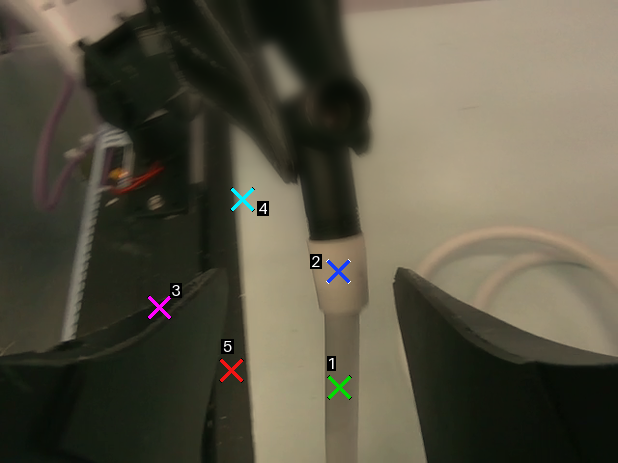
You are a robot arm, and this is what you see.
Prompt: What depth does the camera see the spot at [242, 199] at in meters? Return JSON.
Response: {"value_m": 0.427}

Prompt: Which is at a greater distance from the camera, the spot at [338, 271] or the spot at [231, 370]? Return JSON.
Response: {"value": "spot at [231, 370]"}

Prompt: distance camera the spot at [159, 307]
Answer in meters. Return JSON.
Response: {"value_m": 0.102}

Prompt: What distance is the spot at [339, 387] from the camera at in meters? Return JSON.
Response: {"value_m": 0.149}

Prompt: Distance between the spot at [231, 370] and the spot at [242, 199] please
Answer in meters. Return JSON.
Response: {"value_m": 0.187}

